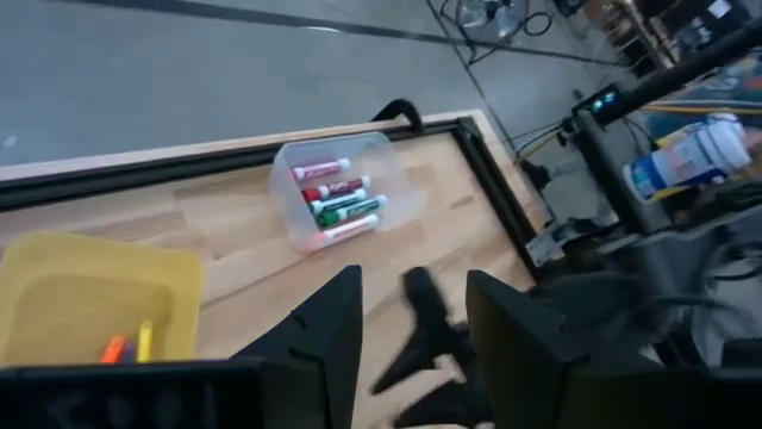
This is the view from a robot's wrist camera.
For the jaws to point directly at the yellow bin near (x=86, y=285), the camera frame direction is down.
The sideways correction needed to align the end effector with the orange marker near (x=114, y=349) is 23.7 centimeters to the left.
Along the camera's viewing axis, the yellow marker near (x=147, y=327) is 34.2 centimeters out.
